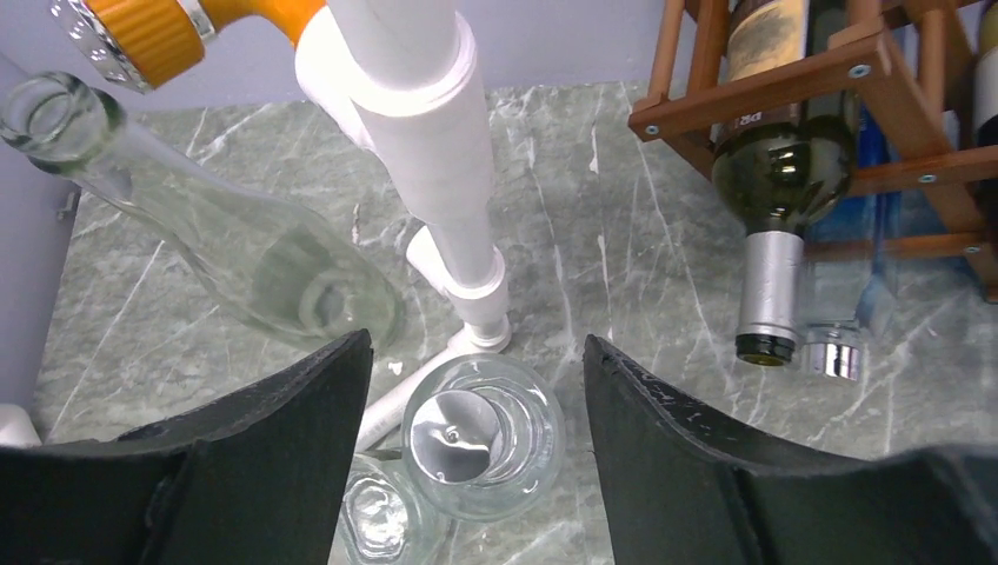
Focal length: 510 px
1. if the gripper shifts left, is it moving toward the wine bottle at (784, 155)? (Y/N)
N
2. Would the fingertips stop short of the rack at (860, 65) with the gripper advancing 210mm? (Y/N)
N
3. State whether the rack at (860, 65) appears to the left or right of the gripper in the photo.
Right
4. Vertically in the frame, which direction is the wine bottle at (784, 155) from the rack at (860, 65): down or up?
Down
